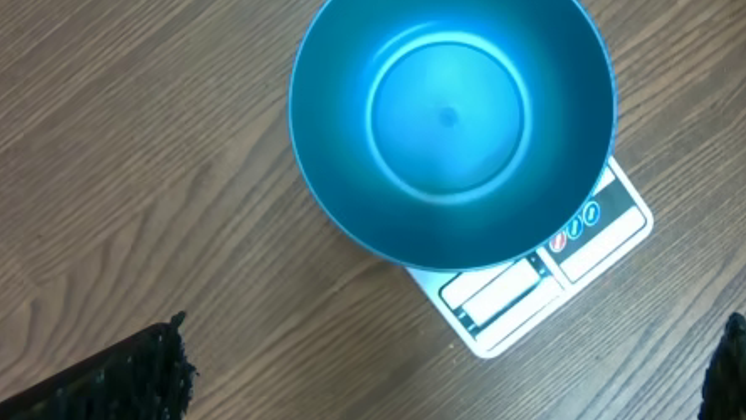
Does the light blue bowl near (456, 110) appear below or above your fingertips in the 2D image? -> The light blue bowl near (456, 110) appears above the fingertips in the 2D image.
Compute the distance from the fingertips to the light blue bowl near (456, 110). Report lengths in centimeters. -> About 25.6 cm.
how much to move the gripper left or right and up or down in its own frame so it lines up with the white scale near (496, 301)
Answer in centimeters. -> Move the gripper 2.7 cm right and 17.0 cm down.
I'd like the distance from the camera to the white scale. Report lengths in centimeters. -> Maybe 36.2 cm.
